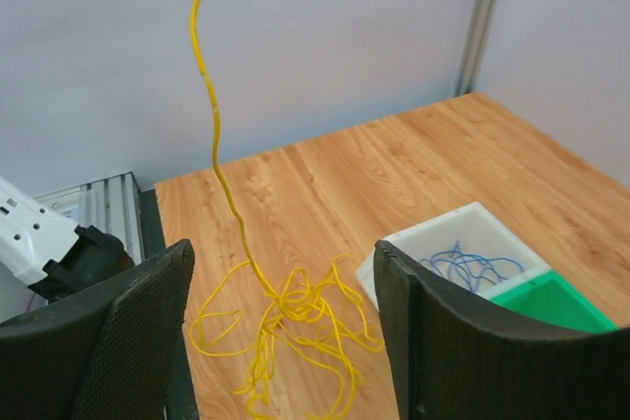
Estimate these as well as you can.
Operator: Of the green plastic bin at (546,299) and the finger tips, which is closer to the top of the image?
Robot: The finger tips are nearer the top of the image than the green plastic bin at (546,299).
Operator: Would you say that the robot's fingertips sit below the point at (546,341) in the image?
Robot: No.
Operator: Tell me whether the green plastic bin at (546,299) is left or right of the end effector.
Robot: For alignment with the green plastic bin at (546,299), the direction of travel is right.
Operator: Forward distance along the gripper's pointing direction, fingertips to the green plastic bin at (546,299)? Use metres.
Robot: In the pointing direction, the distance still to close between the jaws and the green plastic bin at (546,299) is 0.113 m.
